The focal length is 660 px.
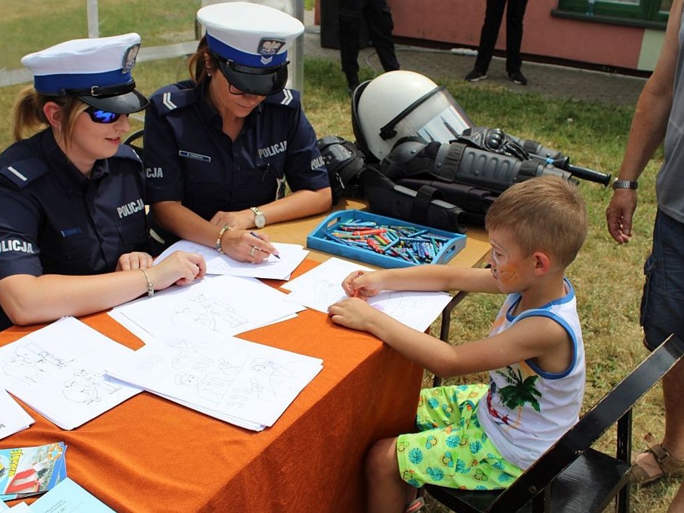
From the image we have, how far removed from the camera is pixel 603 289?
363 cm

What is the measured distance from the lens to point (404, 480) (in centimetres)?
170

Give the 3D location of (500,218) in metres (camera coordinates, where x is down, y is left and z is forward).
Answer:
(-0.09, -0.37, 1.54)

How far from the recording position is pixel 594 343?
319cm

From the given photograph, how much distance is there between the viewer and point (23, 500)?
1099 mm

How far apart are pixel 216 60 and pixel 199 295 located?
81cm

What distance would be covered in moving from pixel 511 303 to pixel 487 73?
675 centimetres

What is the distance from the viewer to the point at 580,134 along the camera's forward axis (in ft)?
19.3

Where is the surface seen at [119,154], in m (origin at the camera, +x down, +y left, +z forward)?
(-0.32, 0.69, 2.05)

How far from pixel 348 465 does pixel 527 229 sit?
2.42 feet

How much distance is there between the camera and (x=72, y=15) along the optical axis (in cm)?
366

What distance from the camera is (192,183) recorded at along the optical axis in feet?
7.65

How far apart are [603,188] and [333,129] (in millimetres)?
2275

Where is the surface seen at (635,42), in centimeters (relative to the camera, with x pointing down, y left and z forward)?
(-252, -344, 782)

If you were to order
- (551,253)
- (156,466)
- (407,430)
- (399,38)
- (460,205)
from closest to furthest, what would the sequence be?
(156,466) → (551,253) → (407,430) → (460,205) → (399,38)

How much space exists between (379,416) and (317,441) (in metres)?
0.35

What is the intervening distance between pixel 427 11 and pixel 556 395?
26.6ft

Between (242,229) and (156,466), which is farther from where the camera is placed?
(242,229)

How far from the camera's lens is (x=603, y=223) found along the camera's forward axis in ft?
14.2

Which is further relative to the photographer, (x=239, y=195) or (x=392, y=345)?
(x=239, y=195)

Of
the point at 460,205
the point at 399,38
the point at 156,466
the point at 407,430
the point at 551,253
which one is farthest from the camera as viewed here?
the point at 399,38

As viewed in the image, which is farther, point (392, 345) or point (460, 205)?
point (460, 205)

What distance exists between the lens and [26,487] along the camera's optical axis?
3.68ft
